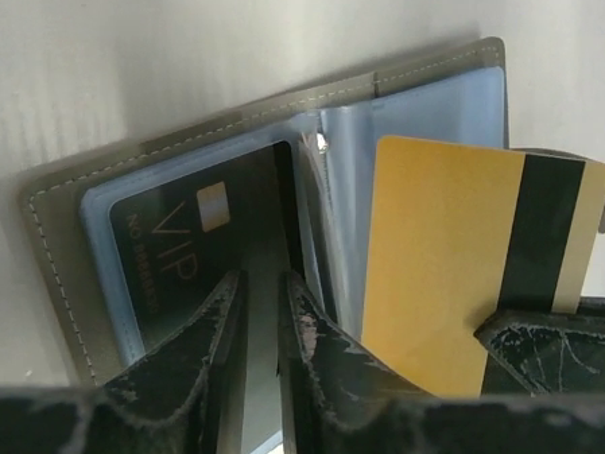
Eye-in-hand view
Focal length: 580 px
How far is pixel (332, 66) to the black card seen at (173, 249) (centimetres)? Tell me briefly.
Straight line: 6.8 centimetres.

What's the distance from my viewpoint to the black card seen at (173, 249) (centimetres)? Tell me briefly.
Maybe 14.0 centimetres.

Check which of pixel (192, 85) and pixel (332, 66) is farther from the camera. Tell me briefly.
Farther: pixel (332, 66)

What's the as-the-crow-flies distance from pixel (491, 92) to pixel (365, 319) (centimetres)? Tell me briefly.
approx 8.9 centimetres

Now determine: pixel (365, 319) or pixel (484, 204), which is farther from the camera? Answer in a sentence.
I'd go with pixel (365, 319).

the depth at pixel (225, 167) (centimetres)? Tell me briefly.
14.4 centimetres, roughly.

